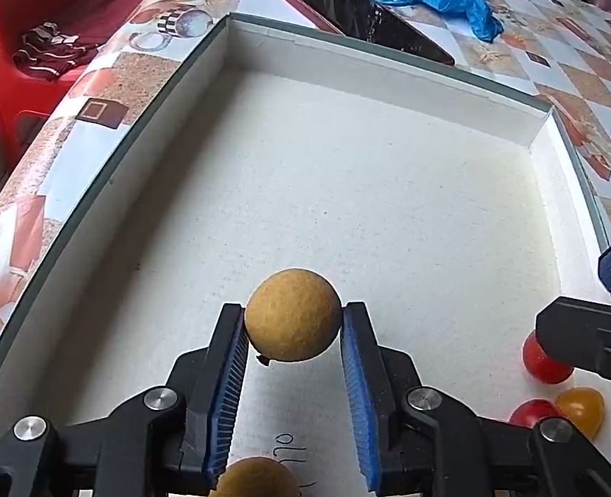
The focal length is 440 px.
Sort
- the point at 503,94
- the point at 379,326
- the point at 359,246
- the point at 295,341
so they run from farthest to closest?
the point at 503,94, the point at 359,246, the point at 379,326, the point at 295,341

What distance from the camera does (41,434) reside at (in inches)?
2.63

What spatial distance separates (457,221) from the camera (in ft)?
0.660

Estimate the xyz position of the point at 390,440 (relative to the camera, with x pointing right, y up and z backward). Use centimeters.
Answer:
(1.6, -3.7, -7.6)

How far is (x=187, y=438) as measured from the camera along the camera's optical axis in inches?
2.98

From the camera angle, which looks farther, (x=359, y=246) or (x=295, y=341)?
(x=359, y=246)

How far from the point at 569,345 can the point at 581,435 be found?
4.3cm

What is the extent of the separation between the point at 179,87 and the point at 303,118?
0.070 m

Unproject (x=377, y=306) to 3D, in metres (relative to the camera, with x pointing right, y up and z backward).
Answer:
(0.028, -0.023, -0.167)

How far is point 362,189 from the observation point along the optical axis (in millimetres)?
203

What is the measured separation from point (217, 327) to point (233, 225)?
0.075m

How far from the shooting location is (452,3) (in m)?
0.347

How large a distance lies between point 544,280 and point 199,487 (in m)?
0.181

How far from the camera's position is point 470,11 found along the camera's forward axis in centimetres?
34.6

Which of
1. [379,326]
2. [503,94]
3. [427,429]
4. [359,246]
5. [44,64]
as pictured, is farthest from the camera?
[44,64]

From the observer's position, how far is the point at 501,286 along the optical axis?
183mm

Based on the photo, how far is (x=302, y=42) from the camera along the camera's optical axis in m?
0.233

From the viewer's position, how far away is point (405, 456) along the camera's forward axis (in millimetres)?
74

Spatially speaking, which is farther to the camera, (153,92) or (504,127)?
(504,127)

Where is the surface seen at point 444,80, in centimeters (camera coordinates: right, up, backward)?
(8.3, 9.7, -23.4)

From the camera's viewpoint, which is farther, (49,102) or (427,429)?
(49,102)

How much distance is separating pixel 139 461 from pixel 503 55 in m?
0.400

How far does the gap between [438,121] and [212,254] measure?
16.4 cm
